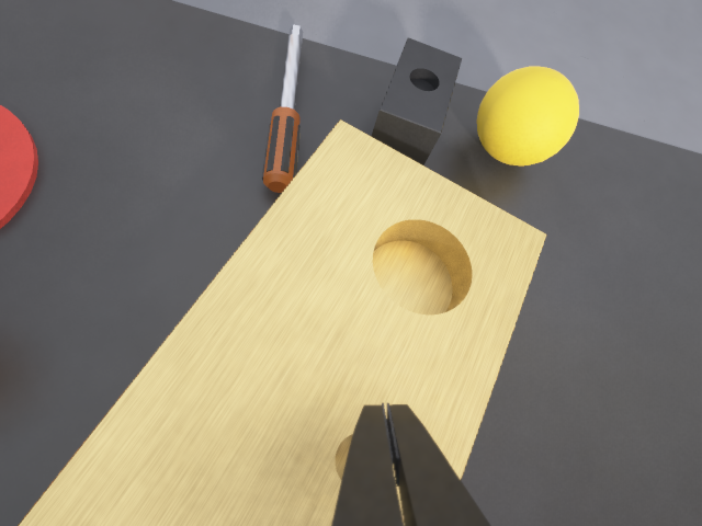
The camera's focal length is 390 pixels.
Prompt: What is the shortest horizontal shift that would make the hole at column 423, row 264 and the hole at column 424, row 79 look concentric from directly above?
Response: 0.111 m.

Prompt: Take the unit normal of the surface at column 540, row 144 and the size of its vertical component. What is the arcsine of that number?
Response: 15°.

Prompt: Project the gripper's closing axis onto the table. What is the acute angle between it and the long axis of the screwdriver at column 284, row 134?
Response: 88°.

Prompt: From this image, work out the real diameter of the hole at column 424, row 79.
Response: 0.017 m.

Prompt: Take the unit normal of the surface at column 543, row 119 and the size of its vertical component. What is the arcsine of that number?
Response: 41°.

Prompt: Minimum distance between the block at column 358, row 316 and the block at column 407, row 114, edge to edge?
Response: 0.013 m.

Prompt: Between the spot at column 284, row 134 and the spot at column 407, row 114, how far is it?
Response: 0.068 m.

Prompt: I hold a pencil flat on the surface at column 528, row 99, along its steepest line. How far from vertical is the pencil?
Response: 52°.

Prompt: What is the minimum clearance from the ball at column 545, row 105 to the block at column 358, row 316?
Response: 0.050 m.

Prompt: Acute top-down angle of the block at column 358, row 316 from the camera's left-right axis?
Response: 61°.

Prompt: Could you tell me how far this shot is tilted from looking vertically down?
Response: 26°.

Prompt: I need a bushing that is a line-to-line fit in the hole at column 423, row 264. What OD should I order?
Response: 0.047 m.

